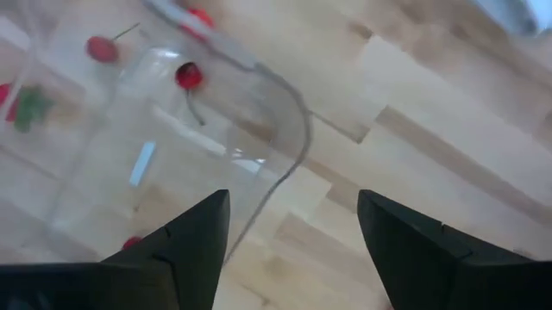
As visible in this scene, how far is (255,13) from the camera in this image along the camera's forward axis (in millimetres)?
239

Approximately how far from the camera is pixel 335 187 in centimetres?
26.0

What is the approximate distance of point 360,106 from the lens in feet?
0.817

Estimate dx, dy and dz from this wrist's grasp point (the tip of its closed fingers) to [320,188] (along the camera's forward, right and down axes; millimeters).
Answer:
(151, 33, 13)

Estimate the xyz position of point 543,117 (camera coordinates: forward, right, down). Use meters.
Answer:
(0.249, 0.244, -0.033)

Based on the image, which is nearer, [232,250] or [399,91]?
[399,91]

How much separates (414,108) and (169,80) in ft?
0.723

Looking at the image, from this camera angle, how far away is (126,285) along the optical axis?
0.133 feet

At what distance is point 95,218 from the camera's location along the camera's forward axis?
266 mm

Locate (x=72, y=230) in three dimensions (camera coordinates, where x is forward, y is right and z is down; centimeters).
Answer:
(26.8, -19.6, 7.4)

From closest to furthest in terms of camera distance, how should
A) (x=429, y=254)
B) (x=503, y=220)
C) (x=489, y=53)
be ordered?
1. (x=429, y=254)
2. (x=489, y=53)
3. (x=503, y=220)

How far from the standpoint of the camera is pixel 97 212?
0.265m

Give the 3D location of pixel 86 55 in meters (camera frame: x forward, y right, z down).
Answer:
(0.245, -0.166, -0.087)

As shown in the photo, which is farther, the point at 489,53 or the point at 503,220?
the point at 503,220

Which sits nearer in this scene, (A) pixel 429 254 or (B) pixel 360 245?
(A) pixel 429 254

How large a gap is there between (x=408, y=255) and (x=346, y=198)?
0.622 feet

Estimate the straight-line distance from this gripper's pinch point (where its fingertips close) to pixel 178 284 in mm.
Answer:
60

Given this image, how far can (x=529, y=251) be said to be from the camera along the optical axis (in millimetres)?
267

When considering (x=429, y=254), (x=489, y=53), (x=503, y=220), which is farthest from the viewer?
(x=503, y=220)

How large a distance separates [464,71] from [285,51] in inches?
6.26

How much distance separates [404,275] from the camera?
77mm

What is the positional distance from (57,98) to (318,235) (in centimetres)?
27.2

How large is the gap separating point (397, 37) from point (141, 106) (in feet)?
0.769

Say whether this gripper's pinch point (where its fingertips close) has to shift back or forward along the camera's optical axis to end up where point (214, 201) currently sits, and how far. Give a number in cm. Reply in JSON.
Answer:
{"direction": "back", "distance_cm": 1.8}

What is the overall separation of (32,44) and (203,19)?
0.154 metres

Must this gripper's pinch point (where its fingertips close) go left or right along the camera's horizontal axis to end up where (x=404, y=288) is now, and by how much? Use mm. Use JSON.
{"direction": "right", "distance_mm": 26}

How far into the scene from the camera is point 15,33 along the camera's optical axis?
243 mm
